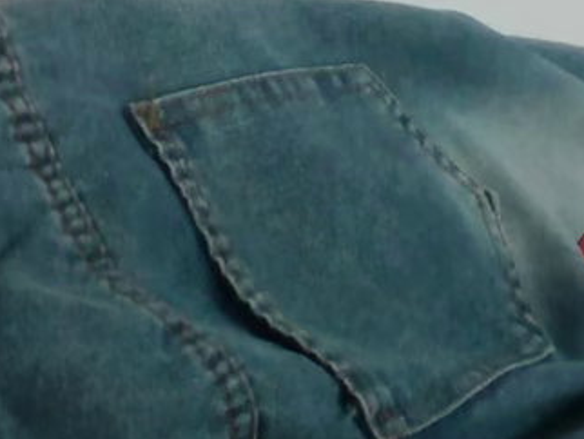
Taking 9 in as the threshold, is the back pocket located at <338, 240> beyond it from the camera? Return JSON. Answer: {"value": true}
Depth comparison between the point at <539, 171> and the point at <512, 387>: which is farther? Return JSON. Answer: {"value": "point at <539, 171>"}
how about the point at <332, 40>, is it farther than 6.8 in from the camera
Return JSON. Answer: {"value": true}
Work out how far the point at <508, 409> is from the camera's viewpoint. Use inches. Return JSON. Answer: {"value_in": 12.2}
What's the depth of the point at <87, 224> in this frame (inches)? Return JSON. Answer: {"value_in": 10.5}
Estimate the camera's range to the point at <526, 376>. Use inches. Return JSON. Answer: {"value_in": 12.7}
